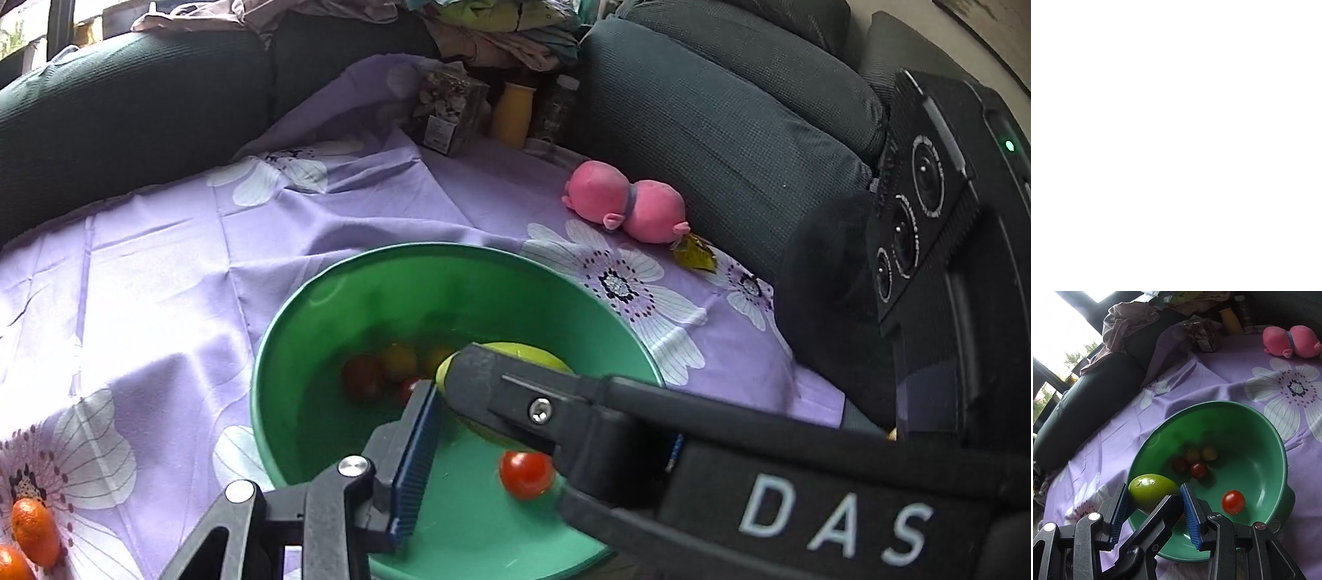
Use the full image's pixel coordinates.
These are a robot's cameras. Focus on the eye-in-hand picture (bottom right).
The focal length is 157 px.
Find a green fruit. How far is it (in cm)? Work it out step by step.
Pixel: (1150, 491)
Edge pixels: (1133, 502), (1167, 477)
Apparent size = √((1167 − 1133)² + (502 − 477)²) = 42 px
Real size ≈ 3.1 cm
Depth = focal length × real size ÷ apparent size = 157 × 3.1 ÷ 42 = 11.6 cm
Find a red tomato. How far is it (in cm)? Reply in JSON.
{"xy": [1233, 501], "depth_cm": 16.1}
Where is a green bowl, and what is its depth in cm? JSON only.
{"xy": [1279, 445], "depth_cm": 11.3}
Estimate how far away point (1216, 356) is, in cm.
39.7
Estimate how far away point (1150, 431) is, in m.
0.360
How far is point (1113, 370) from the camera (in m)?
0.542
